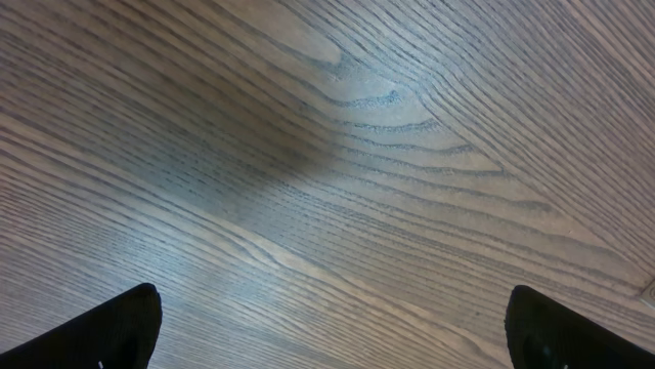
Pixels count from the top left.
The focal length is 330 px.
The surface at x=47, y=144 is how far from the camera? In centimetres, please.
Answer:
18.1 cm
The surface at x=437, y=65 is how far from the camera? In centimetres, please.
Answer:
19.3 cm
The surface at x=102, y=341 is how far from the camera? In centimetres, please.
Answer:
7.1 cm
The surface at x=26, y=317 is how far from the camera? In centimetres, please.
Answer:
21.9 cm
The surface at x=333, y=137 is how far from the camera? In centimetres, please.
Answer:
20.1 cm
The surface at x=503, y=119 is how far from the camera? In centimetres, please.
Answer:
21.1 cm
